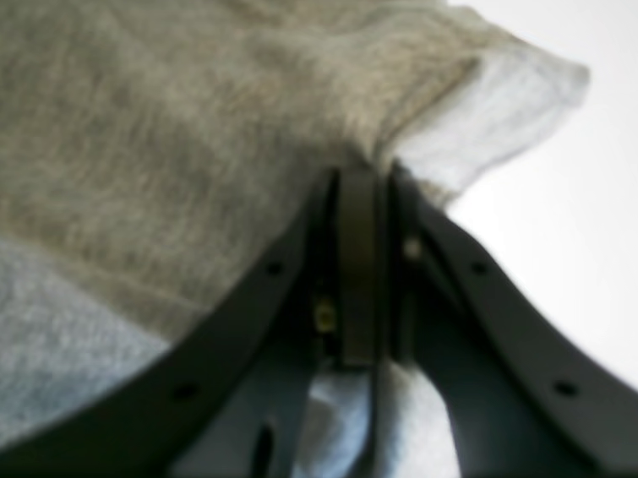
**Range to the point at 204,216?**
about 132 millimeters

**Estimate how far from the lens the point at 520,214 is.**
about 182 millimeters

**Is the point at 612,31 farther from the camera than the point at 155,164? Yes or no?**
yes

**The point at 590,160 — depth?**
about 184 millimeters

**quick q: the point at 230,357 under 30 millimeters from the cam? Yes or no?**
no

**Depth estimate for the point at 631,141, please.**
about 186 millimeters

